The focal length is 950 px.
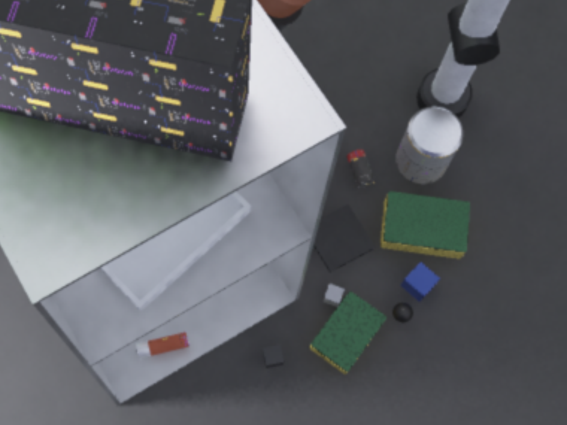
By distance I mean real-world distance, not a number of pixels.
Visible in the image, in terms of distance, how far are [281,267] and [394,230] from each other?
16.9cm

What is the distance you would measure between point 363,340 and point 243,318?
0.541 feet

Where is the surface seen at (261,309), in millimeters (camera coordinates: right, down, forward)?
(-30, 134, 1314)

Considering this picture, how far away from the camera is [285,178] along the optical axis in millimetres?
1017

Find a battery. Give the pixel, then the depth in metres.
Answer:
(161, 345), 1.269 metres

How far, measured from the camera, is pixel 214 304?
1.312 m

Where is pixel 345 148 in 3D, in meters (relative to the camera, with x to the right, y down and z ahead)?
(0.090, -0.094, 1.406)

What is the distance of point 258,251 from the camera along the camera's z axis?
40.99 inches

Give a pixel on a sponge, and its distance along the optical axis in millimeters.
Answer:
[348,333], 1288 millimeters

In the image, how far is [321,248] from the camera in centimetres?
134.4

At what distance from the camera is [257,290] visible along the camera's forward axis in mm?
1323

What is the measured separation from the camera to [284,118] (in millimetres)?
779

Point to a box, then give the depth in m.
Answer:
(91, 41), 0.617 m

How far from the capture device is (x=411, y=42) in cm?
146.9

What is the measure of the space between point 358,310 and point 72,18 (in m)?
0.768

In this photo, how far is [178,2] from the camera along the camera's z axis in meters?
0.627
